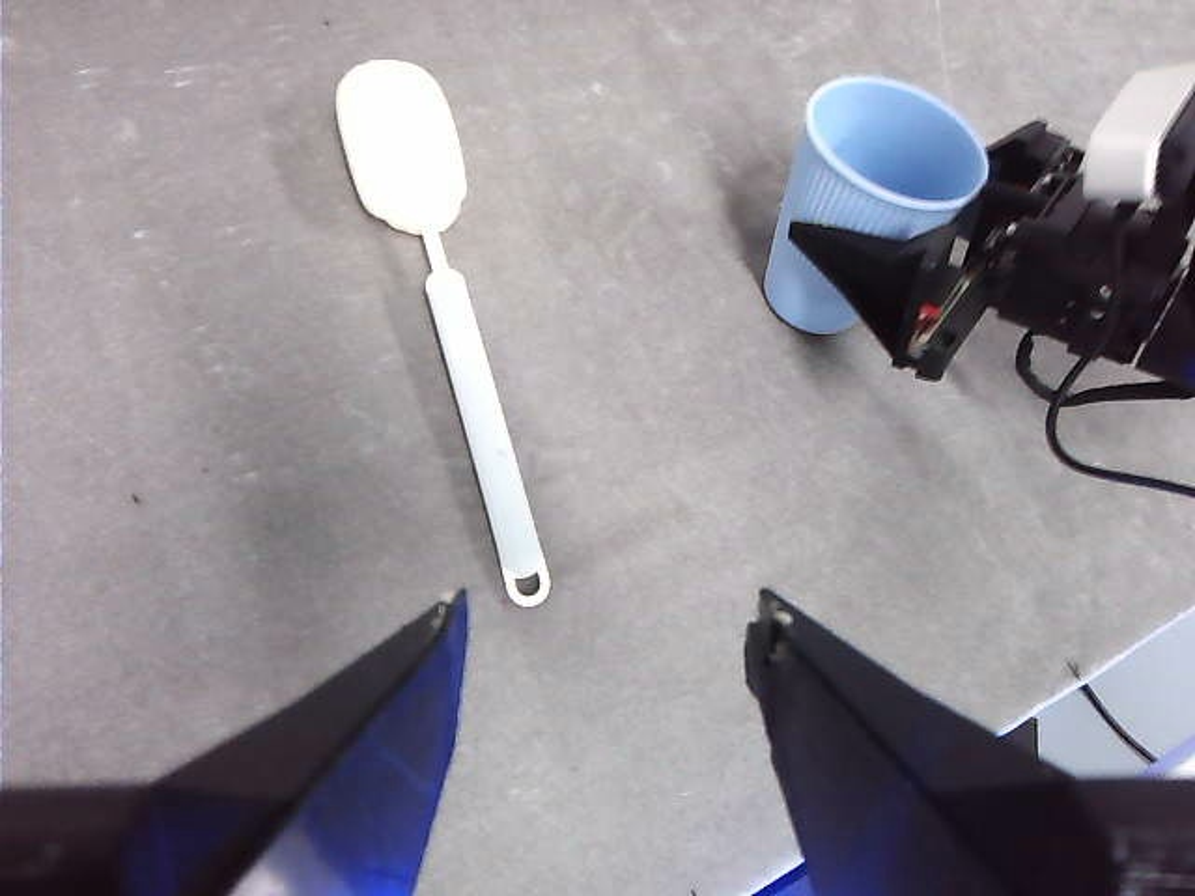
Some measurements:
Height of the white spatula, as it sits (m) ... 0.053
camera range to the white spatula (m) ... 0.407
